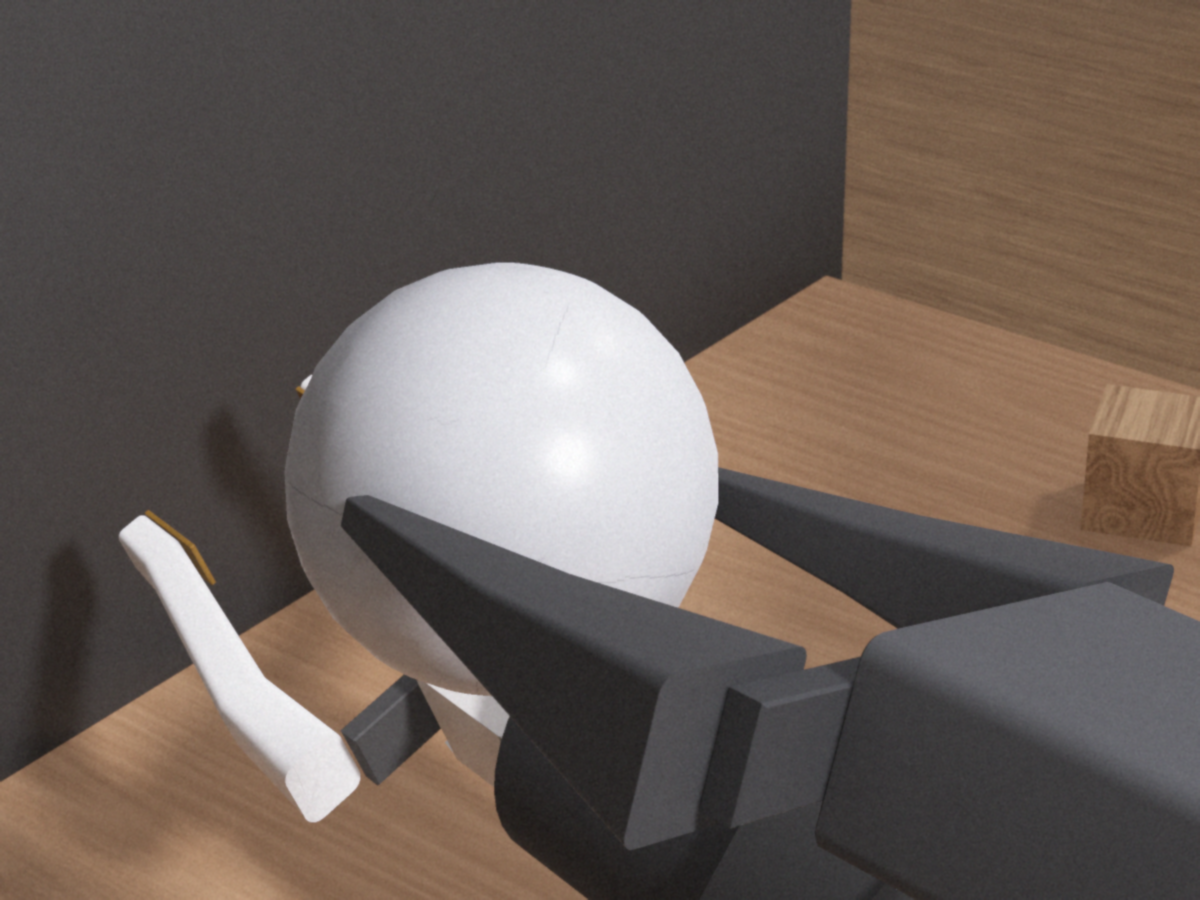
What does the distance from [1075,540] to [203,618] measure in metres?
0.33

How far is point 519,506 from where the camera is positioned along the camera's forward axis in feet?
1.20

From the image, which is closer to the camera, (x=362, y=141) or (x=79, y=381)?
(x=79, y=381)

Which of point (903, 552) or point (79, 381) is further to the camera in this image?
point (79, 381)

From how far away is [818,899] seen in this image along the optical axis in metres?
0.53

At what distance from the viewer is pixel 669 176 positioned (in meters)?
0.95

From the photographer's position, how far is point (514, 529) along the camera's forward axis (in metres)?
0.36

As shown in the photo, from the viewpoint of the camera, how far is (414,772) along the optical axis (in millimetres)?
765

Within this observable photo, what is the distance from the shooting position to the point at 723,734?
0.31 meters

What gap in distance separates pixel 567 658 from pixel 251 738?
1.111ft

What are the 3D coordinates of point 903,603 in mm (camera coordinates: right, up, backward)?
(46, -23, -391)

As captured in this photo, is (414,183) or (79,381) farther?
(414,183)

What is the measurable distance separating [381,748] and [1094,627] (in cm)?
32.4

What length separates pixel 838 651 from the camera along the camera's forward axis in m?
0.82

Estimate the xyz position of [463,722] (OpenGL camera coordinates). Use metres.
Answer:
(-0.033, -0.066, -0.624)

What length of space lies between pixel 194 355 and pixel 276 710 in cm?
16.8

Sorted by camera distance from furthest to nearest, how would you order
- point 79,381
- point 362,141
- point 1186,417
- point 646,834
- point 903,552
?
point 1186,417, point 362,141, point 79,381, point 903,552, point 646,834

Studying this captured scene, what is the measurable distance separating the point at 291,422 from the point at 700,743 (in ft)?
1.72

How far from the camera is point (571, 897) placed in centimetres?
71.3

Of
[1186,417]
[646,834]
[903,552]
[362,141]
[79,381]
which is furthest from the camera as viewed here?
[1186,417]

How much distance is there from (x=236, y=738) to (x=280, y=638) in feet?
0.58

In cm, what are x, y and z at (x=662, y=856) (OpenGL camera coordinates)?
(1.4, -8.9, -56.3)

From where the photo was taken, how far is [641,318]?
391 millimetres
